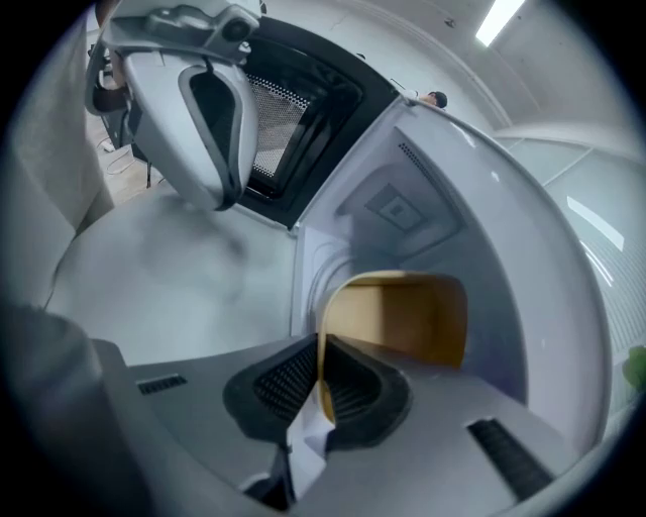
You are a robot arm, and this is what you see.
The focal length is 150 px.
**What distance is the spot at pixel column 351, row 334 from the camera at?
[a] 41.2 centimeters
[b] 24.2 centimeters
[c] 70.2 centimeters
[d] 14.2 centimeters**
[d]

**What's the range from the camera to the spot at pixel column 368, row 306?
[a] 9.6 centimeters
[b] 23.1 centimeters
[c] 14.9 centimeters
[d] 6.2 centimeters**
[c]

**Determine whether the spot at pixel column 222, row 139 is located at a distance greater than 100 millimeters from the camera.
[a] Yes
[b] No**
[b]

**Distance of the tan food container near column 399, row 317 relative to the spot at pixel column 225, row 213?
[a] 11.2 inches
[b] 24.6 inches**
[a]

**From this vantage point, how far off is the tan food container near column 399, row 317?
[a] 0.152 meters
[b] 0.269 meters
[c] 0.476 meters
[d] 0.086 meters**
[a]

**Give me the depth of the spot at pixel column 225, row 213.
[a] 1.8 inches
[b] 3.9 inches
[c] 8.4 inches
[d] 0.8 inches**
[c]

